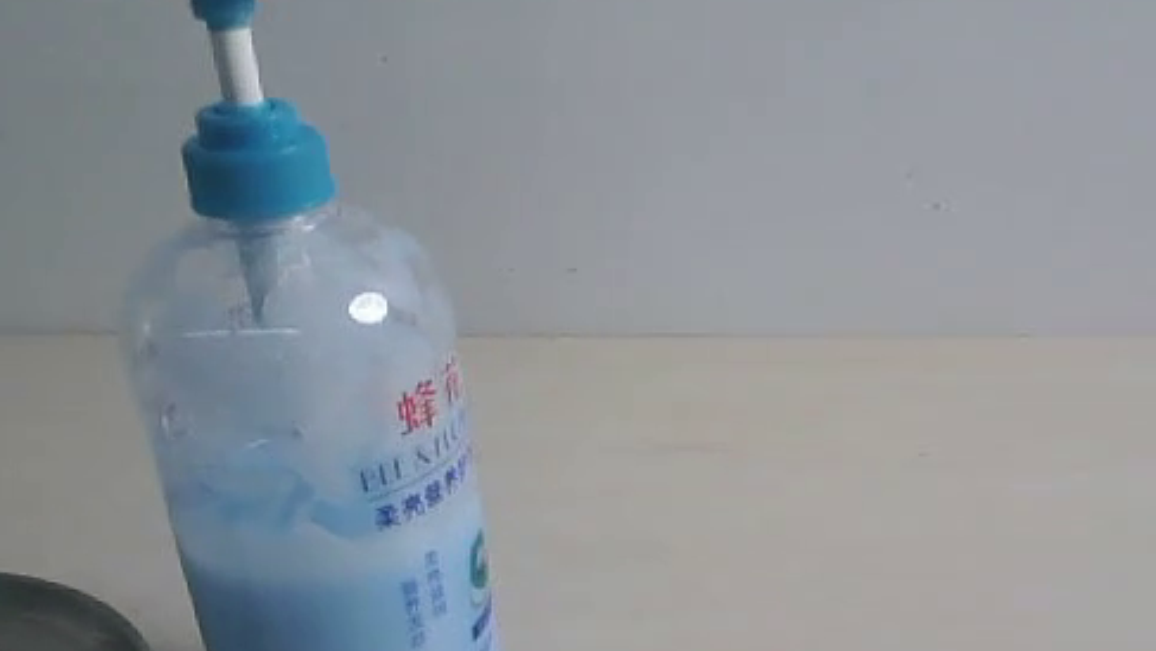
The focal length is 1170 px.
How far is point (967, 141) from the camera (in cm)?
63.4
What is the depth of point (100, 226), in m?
0.696
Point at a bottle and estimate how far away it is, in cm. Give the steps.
Position in the image: (333, 545)
Edges: (138, 403), (453, 336)
Apparent size = √((453 - 138)² + (403 - 336)²) = 322 px
Actual size ≈ 8.4 cm
Depth = focal length · actual size / apparent size = 1170 · 8.4 / 322 = 30.5 cm
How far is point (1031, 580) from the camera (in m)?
0.485
